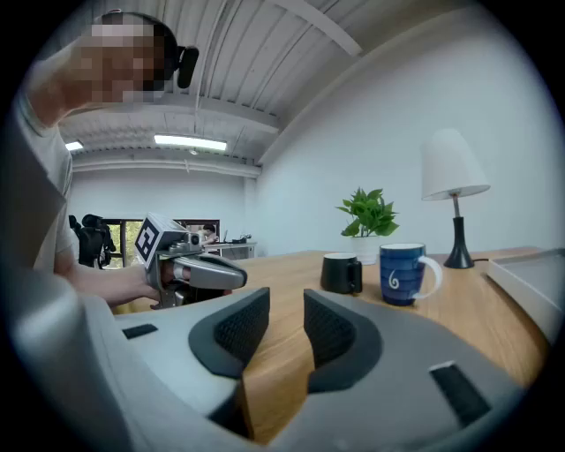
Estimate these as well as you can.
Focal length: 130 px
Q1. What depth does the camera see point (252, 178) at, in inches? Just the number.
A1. 120.8

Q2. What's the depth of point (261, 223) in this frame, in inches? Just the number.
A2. 105.4

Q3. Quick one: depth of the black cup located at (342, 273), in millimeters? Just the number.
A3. 237

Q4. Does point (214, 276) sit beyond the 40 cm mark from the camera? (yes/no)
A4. No.

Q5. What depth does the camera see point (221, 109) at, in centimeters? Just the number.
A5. 143.5

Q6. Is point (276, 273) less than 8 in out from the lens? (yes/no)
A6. No.

